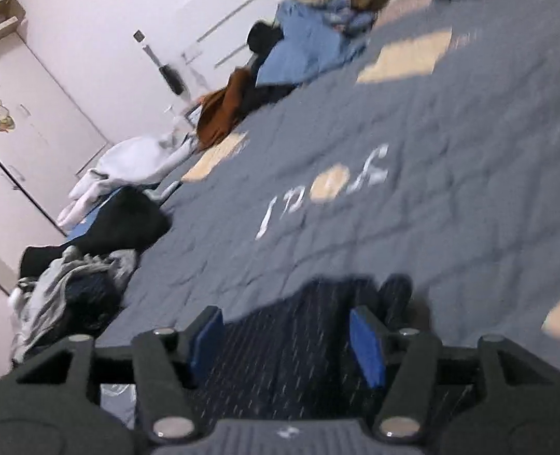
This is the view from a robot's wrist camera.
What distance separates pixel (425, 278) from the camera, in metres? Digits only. 0.284
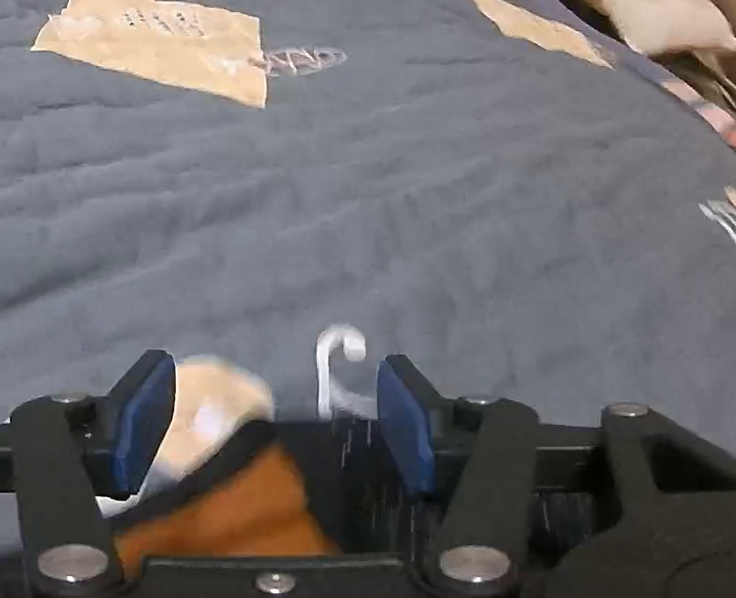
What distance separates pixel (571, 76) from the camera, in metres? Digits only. 0.710
